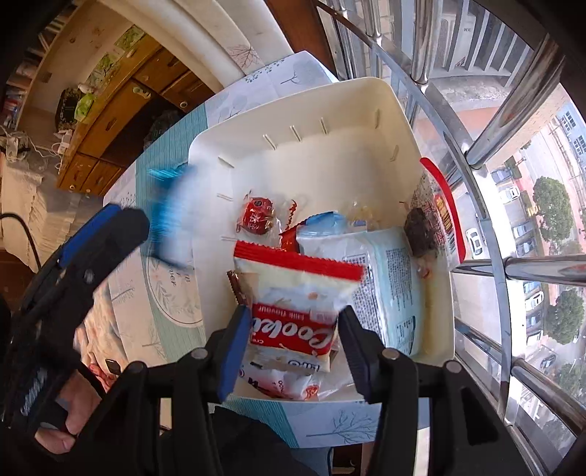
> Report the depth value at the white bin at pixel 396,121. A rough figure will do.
roughly 19cm
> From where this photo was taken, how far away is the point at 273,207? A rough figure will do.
roughly 29cm
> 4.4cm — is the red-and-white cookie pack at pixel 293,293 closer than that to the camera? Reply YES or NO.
NO
